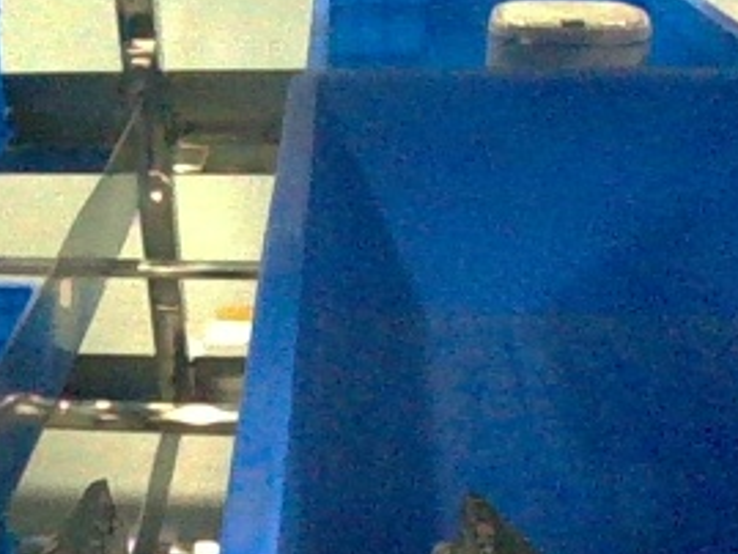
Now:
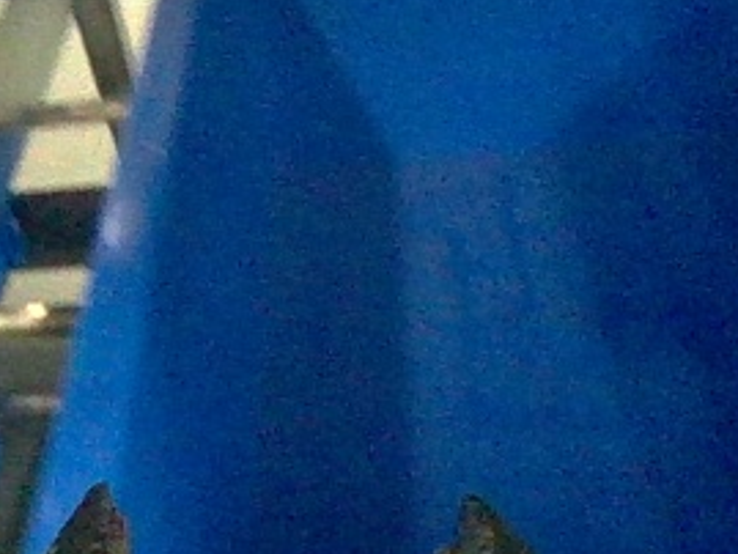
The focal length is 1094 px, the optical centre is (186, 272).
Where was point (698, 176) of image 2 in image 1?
[658, 345]
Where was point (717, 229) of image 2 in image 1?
[671, 381]
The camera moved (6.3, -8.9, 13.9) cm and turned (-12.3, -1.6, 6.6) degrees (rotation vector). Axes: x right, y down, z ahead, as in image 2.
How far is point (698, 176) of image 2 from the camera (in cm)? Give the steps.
Same point in image 1: (658, 345)
Lens distortion: small
With the camera's turn undone = (658, 345) rotated by (12.3, 1.6, -6.6) degrees = (693, 50)
Disparity in y = 50 - 176 = -126 px
Pixels from centre = 50 - 272 = -222 px
Depth = (focal length × move down - pixels from centre × move ahead) / disparity = (1094 × (-8.9) - (-222) × 13.9) / (-126) = (-9736.6 - (-3085.8)) / (-126) = -6650.8 / (-126) = 52.8 cm
